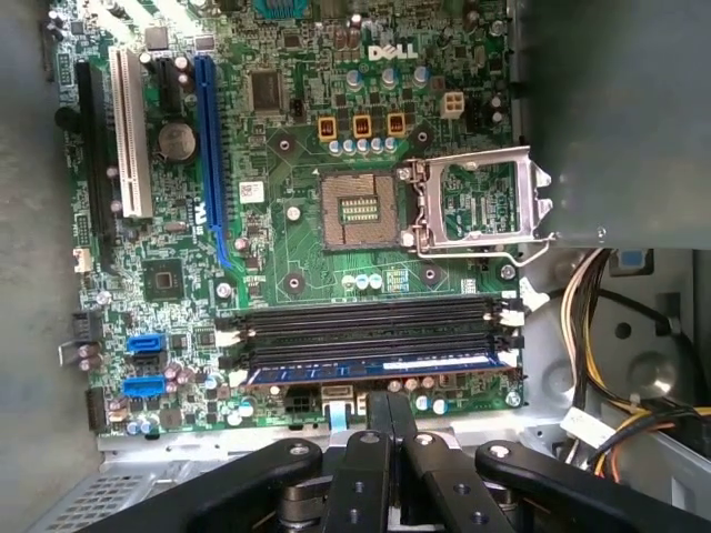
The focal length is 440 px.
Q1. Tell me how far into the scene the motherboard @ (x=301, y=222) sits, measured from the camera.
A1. 0.242 m

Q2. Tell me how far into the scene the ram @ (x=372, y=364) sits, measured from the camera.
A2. 0.231 m

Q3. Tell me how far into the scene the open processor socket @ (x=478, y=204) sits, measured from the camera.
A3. 0.242 m

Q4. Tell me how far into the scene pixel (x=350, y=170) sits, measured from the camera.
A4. 0.239 m

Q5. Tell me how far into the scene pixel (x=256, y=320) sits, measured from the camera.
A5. 0.238 m

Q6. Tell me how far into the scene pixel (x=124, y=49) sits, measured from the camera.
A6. 0.220 m

